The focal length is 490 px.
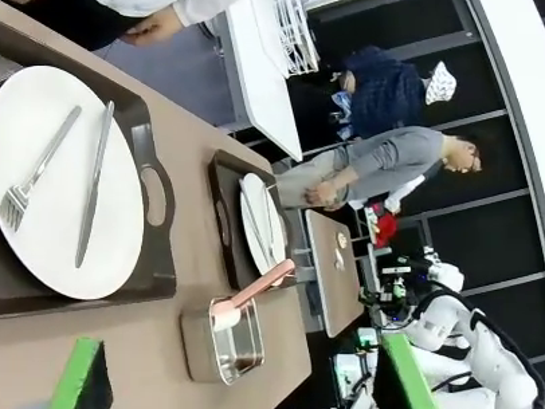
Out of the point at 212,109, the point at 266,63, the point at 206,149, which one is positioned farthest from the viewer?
the point at 212,109

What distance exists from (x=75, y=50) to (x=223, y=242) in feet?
1.45

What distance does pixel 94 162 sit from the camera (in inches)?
21.46

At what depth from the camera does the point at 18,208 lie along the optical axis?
0.41m

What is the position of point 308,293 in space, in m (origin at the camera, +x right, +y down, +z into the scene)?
(0.161, 0.393, 2.146)

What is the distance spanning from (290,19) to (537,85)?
320.5 cm

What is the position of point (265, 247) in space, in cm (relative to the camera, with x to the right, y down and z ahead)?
(-1.6, 9.7, 109.6)

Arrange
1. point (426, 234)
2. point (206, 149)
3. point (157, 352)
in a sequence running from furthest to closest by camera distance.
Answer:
point (426, 234) → point (206, 149) → point (157, 352)

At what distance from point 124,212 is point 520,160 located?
458.2 centimetres

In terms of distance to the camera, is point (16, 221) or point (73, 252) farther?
point (73, 252)

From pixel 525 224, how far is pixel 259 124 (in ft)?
12.37

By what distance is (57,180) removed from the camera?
0.48 meters

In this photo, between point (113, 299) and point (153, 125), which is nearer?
point (113, 299)

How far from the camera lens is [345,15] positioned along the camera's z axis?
512.1 cm

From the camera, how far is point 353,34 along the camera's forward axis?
5069mm

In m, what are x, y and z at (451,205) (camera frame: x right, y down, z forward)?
(1.739, 0.009, 4.522)

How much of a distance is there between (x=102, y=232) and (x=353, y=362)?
1.89 m

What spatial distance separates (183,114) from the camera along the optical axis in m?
0.85

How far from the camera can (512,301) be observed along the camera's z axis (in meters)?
4.19

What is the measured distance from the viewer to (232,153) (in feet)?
3.46

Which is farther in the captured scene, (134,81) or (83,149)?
(134,81)

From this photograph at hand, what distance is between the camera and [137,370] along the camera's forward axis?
54.4cm

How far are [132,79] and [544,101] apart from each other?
4435 mm
